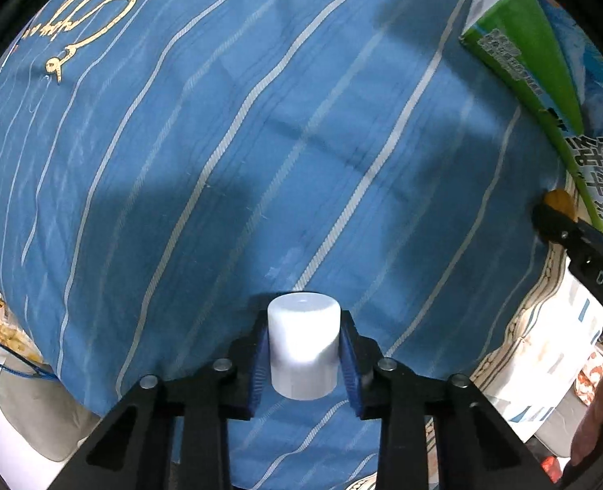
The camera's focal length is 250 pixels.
Along the camera's viewing axis, point (406, 147) is 0.10 m out.
The camera sees point (444, 126) at a depth of 0.10 m.
A straight line from point (182, 128) to point (406, 147) would be 0.10 m long.
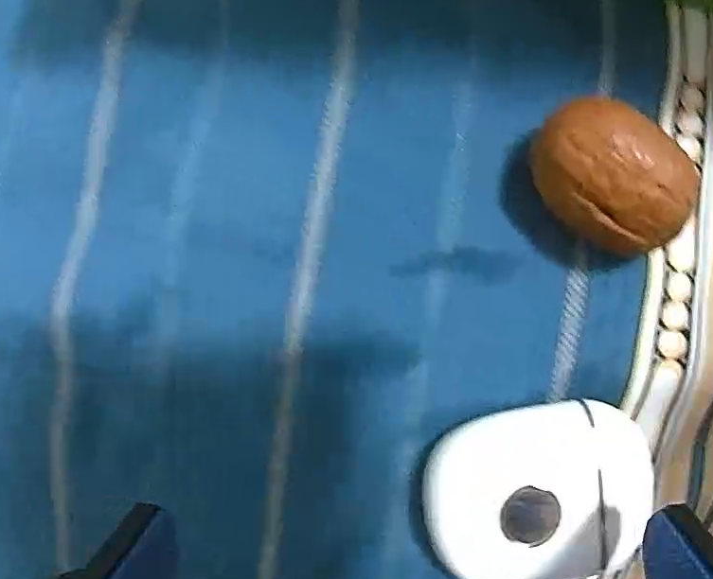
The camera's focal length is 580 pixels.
Along the camera's viewing axis, point (444, 565) is 0.12 m out.
The camera sees point (223, 201) at a depth of 0.13 m.
A straight line from point (505, 553) to point (469, 120) would be 0.10 m long.
